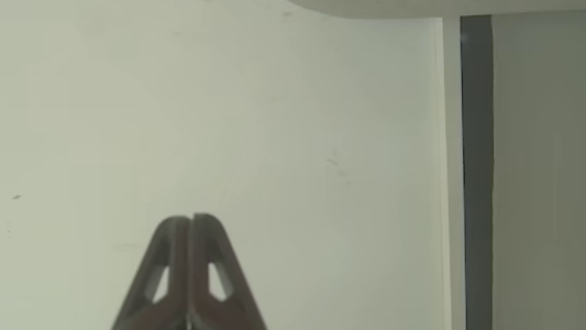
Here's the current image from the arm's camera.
(1) Depth estimate for the spot at pixel column 413, row 329, please. Report lengths in inches.
Solution: 29.9 inches
(2) Depth estimate for the spot at pixel column 57, row 153, please. Report lengths in inches.
Solution: 22.7 inches
(3) Depth estimate for the spot at pixel column 59, row 312, please. Report lengths in inches.
Solution: 23.8 inches
(4) Depth estimate for the spot at pixel column 280, row 243, please. Report lengths in inches.
Solution: 26.7 inches
